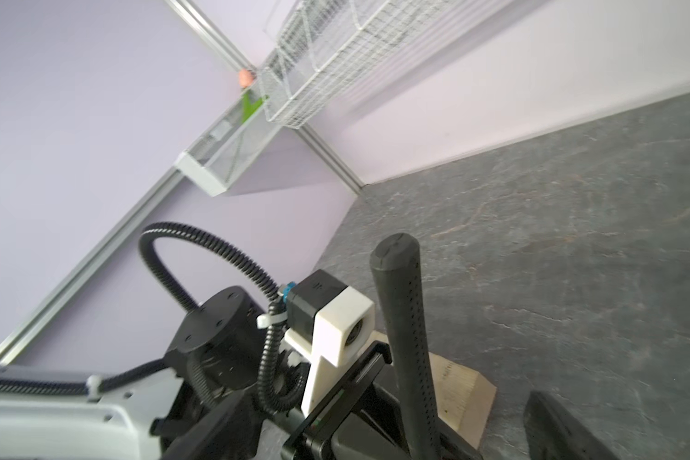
left shift needed to align gripper with the wooden block? Answer yes or no. -> no
Determine the axial distance between the fingertips and the wooden block. -> roughly 149 mm
